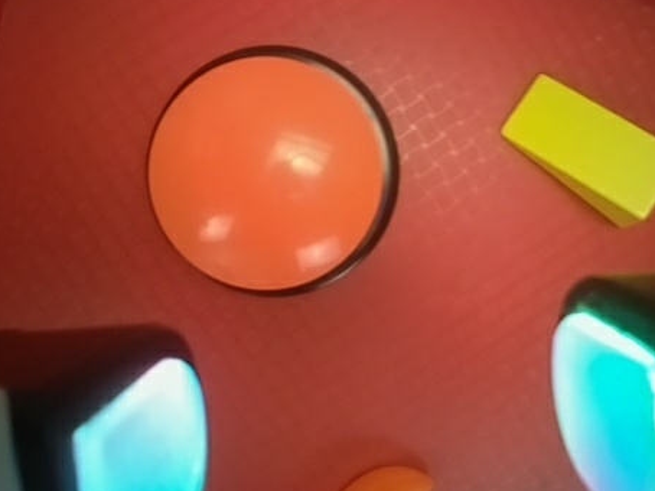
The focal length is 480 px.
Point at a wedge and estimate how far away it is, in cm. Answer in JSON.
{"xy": [596, 146], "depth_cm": 17.8}
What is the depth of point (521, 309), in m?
0.191
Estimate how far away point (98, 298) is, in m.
0.171
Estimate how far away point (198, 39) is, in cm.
17.3
